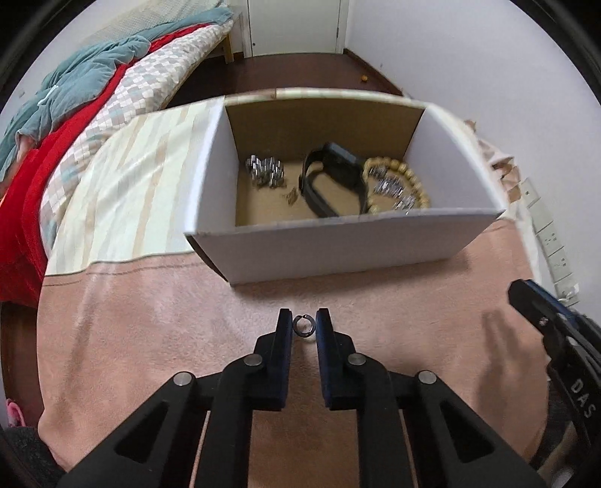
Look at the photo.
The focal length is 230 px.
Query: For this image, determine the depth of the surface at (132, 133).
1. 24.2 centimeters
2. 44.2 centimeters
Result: 1
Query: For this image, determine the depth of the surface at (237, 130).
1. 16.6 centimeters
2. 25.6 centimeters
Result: 1
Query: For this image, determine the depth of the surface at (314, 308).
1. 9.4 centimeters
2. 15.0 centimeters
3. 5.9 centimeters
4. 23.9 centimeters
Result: 2
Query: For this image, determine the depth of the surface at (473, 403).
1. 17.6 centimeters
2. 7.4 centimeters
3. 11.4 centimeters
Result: 3
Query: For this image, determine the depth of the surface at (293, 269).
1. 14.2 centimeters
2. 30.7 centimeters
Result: 1
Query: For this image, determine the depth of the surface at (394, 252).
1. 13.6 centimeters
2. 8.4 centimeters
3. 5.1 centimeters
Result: 1
